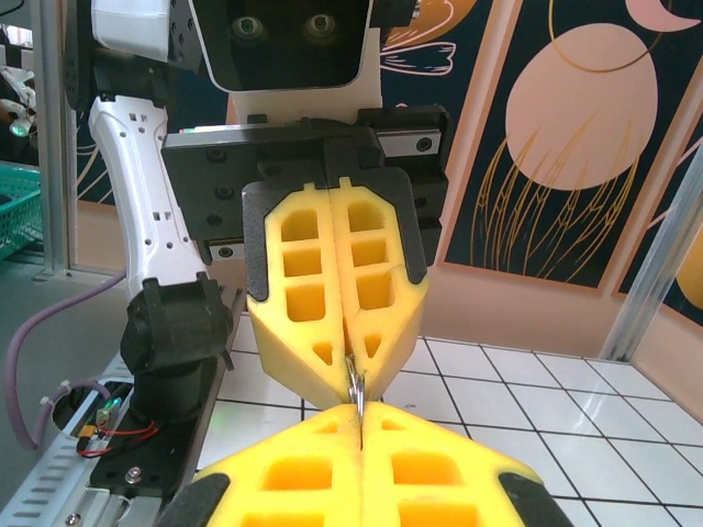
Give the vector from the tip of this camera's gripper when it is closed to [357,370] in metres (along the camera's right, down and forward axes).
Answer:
(0.000, -0.008, 0.017)

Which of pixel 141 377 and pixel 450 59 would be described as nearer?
pixel 141 377

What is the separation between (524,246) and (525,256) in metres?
0.02

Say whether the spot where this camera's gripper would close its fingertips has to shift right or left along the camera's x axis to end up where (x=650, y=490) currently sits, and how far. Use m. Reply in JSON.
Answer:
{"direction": "right", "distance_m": 0.341}

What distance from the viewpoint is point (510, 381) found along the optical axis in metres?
0.65

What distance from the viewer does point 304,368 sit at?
0.11m

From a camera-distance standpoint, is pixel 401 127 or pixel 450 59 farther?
pixel 450 59

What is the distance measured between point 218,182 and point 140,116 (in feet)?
1.07

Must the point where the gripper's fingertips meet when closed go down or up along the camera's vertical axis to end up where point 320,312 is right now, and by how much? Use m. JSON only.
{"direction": "up", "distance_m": 0.022}

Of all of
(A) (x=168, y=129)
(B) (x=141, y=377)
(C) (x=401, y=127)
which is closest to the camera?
(C) (x=401, y=127)

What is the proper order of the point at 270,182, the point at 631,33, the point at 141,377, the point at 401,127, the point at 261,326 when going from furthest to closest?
the point at 631,33, the point at 141,377, the point at 401,127, the point at 270,182, the point at 261,326

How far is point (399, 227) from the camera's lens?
13.1 cm

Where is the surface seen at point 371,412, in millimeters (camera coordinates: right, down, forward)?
(4, 28, 84)

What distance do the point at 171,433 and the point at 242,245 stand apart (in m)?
0.32

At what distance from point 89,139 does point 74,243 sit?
16.2 centimetres

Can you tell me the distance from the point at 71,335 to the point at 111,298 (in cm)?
10.8

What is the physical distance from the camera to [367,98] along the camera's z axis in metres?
0.16

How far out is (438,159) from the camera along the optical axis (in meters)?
0.17

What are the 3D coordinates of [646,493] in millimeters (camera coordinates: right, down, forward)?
(333, 254, 485)

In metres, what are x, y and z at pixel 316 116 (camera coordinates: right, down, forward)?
(-0.013, -0.057, 0.163)

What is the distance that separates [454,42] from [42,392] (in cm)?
68.2

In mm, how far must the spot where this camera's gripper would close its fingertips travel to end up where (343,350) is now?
24

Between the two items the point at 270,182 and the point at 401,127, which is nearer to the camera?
the point at 270,182

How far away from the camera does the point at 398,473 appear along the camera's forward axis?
0.07 m

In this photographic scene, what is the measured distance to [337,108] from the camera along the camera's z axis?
0.16 metres

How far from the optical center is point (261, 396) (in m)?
0.51

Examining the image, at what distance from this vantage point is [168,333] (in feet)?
1.20
